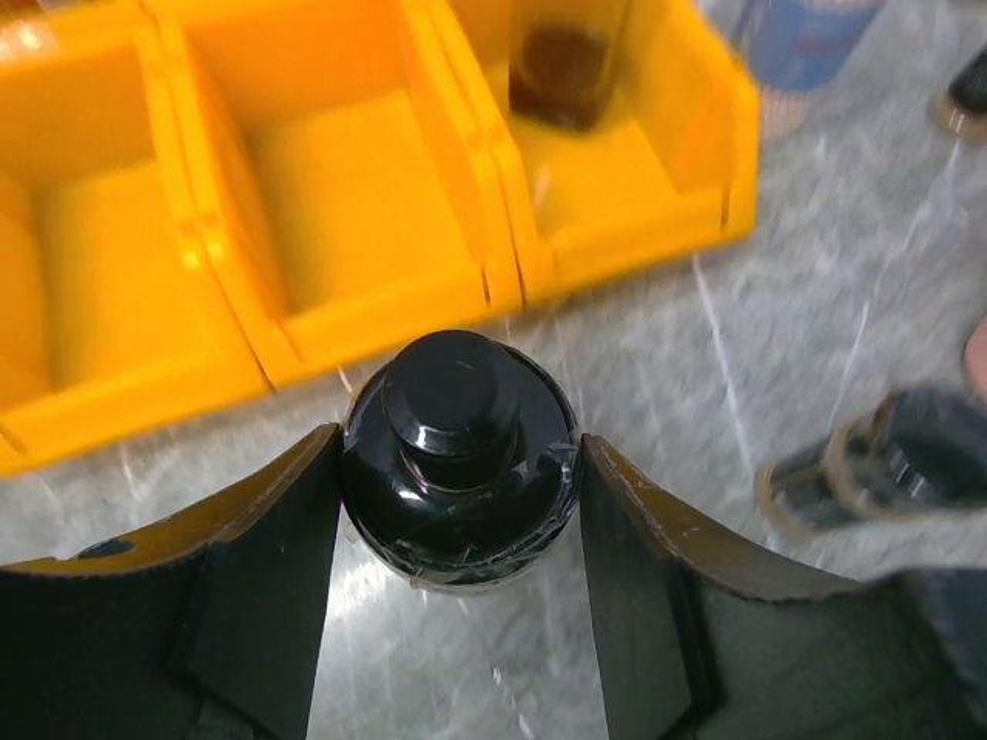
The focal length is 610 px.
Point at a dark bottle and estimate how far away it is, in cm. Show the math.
Position in the image: (563, 39)
Endpoints: (510, 61), (615, 66)
Apparent span = √((615 − 510)² + (66 − 61)²) = 105 px
Actual span ≈ 5.6 cm
Distance = focal length × actual span ÷ apparent span = 610 × 5.6 ÷ 105 = 32.5 cm
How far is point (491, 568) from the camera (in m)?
0.13
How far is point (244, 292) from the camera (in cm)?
24.2
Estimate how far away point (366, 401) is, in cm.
13.1
